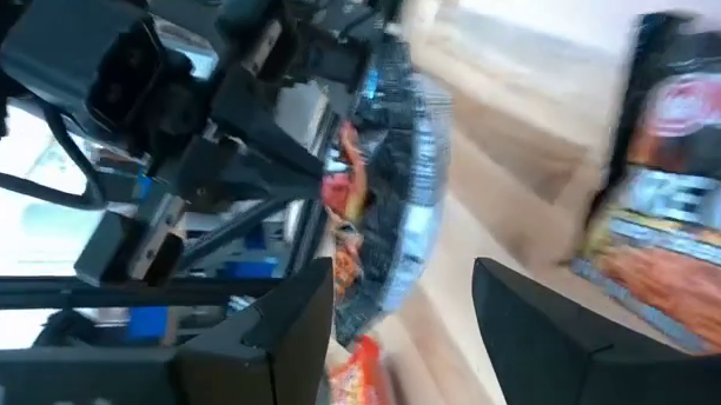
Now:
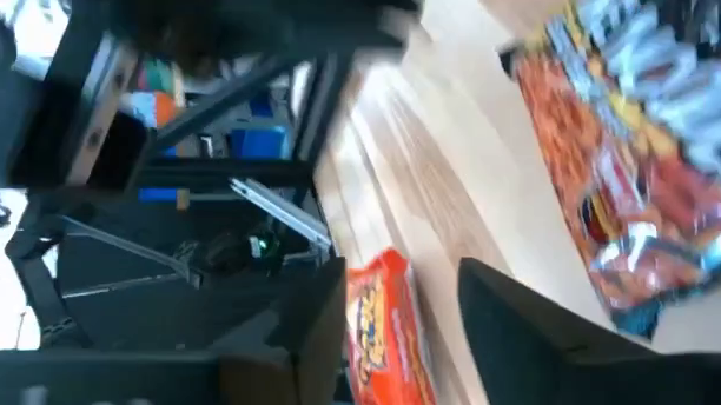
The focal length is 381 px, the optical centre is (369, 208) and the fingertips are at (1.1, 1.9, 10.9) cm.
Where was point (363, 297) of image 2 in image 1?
[345, 387]
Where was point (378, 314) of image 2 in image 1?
[359, 397]
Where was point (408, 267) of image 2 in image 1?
[383, 354]
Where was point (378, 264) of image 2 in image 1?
[358, 353]
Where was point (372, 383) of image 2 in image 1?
out of view
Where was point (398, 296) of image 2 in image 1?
[375, 375]
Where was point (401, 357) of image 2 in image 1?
out of view
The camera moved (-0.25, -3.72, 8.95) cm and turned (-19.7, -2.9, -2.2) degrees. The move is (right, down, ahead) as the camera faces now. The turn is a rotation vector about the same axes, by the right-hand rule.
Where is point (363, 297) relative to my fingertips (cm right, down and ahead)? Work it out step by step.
Match in image 1: (345, 387)
Lens distortion: small
Without the rotation = (345, 387) rotated by (19.7, 2.9, 2.2) degrees = (362, 244)
Parallax in y = 244 − 297 = -53 px
Pixels from centre = 244 − 208 = 36 px
Depth = (focal length × move down − pixels from centre × move ahead) / parallax = (381 × (-3.72) − 36 × 8.95) / (-53) = (-1417.32 − 322.2) / (-53) = -1739.52 / (-53) = 32.8 cm
Right of the camera = (x − centre x) × depth / focal length = (363 − 369) × 32.8 / 381 = -0.5 cm
Down from the camera = (y − centre y) × depth / focal length = (297 − 208) × 32.8 / 381 = 7.7 cm
From the fingertips = (right, down, depth) − fingertips = (-0.5, 7.7, 32.8) − (1.1, 1.9, 10.9) = (-1.6, 5.8, 21.9) cm
If I closed now, would that point be between the fingertips? no
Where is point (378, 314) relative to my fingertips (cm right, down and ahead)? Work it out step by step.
Match in image 1: (359, 397)
Lens distortion: small
Without the rotation = (359, 397) rotated by (19.7, 2.9, 2.2) degrees = (374, 253)
Parallax in y = 253 − 314 = -61 px
Pixels from centre = 253 − 208 = 45 px
Depth = (focal length × move down − pixels from centre × move ahead) / parallax = (381 × (-3.72) − 45 × 8.95) / (-61) = (-1417.32 − 402.75) / (-61) = -1820.07 / (-61) = 29.8 cm
Right of the camera = (x − centre x) × depth / focal length = (378 − 369) × 29.8 / 381 = 0.7 cm
Down from the camera = (y − centre y) × depth / focal length = (314 − 208) × 29.8 / 381 = 8.3 cm
From the fingertips = (right, down, depth) − fingertips = (0.7, 8.3, 29.8) − (1.1, 1.9, 10.9) = (-0.4, 6.4, 18.9) cm
If I closed now, would that point be between the fingertips? no
